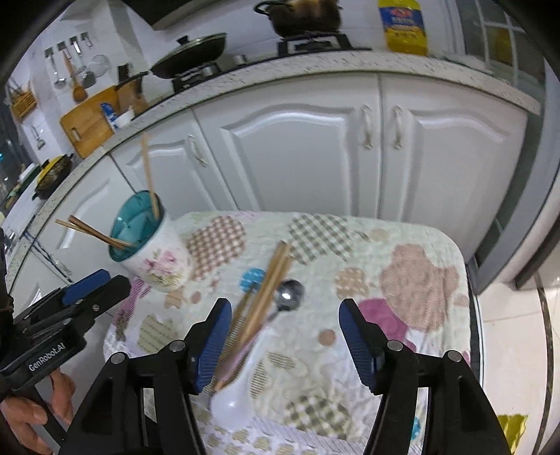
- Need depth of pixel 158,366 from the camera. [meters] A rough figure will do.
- 0.06 m
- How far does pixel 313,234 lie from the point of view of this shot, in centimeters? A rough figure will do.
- 33 cm
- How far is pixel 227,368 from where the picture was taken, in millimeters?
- 224 mm
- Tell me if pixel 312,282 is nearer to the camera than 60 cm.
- yes
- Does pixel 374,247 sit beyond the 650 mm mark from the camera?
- no
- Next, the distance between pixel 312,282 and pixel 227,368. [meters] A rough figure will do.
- 0.16 m
